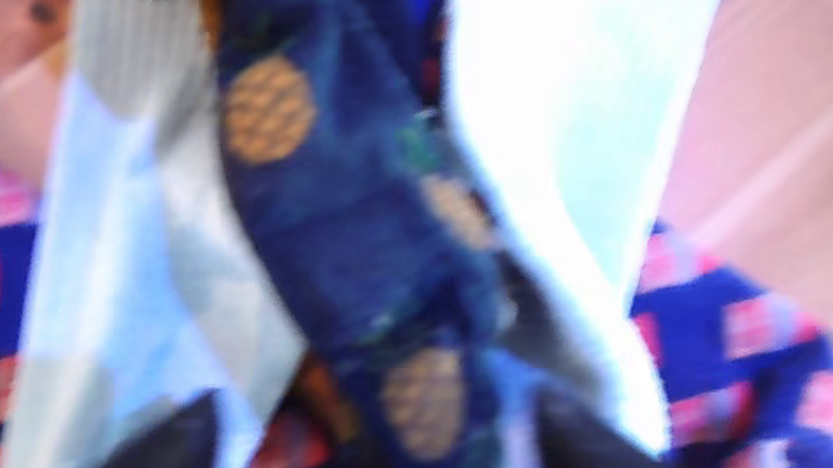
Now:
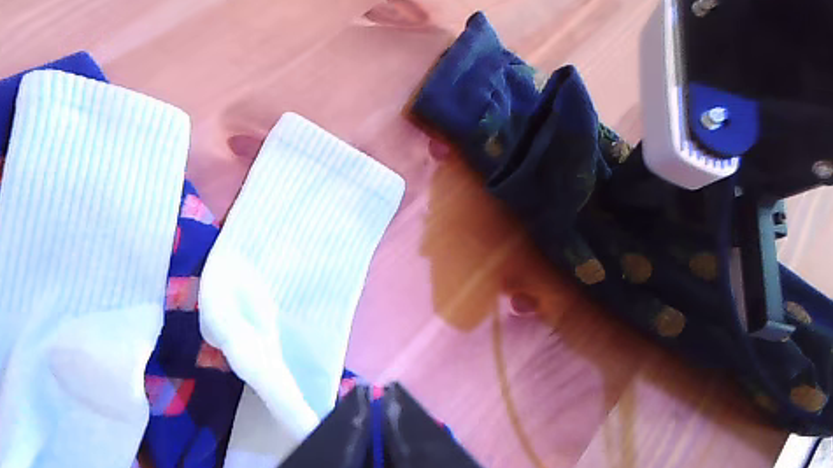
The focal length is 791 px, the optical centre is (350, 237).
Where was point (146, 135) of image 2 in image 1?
out of view
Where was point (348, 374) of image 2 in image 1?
[661, 226]
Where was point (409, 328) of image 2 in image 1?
[769, 145]
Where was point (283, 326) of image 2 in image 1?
[554, 142]
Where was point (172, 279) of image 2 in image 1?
hidden
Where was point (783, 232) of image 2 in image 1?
out of view
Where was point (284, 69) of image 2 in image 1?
out of view
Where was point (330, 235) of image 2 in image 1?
out of view
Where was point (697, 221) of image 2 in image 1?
out of view
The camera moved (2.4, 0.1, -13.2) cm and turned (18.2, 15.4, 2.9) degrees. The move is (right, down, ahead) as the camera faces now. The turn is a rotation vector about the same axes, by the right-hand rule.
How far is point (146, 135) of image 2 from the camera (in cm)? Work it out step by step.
In image 1: out of view, so can't triangulate
Estimated depth ≈ 32.2 cm
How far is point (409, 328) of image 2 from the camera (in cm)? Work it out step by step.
In image 1: (769, 145)
Lens distortion: small
Without the rotation = (769, 145) rotated by (-18.2, -15.4, -2.9) degrees = (529, 383)
Shift in x = 529 − 409 = 120 px
Pixels from centre = 529 − 350 = 179 px
Depth = (focal length × move right − pixels from centre × move ahead) / shift = (791 × 2.4 − 179 × (-13.2)) / 120 = (1898.4 − (-2362.8)) / 120 = 4261.2 / 120 = 35.5 cm
